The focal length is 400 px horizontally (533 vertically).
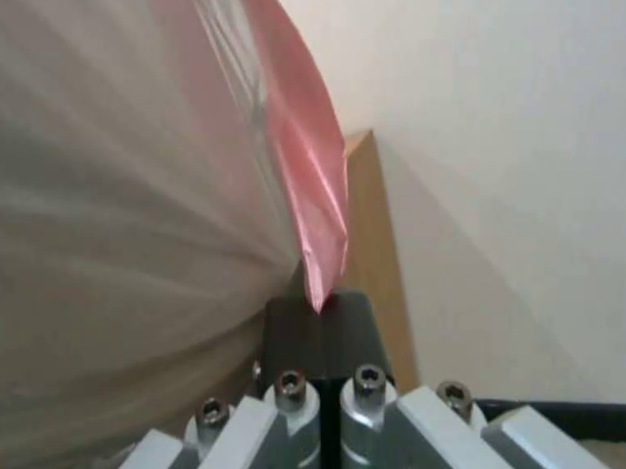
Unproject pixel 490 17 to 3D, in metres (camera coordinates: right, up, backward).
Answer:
(0.245, 0.226, -0.580)

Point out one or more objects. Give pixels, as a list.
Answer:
- garbage bag [302,144]

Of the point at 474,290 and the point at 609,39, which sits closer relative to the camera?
the point at 609,39

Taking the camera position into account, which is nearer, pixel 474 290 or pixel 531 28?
pixel 531 28

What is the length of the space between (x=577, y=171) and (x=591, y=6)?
0.536ft

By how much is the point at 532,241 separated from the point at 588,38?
22.3cm

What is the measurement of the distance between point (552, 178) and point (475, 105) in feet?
0.446

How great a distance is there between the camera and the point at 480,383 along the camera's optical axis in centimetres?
74.7

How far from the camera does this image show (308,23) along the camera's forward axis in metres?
0.659

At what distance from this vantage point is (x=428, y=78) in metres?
0.628

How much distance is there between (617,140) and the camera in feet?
1.881

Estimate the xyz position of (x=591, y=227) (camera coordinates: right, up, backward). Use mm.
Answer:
(404, 8, -614)

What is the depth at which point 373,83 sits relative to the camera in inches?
25.84

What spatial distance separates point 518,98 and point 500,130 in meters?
0.040

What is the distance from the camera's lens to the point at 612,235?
1.996 ft

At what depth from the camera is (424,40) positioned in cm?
61.4

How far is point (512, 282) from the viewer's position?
0.674m

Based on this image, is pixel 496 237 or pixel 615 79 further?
pixel 496 237
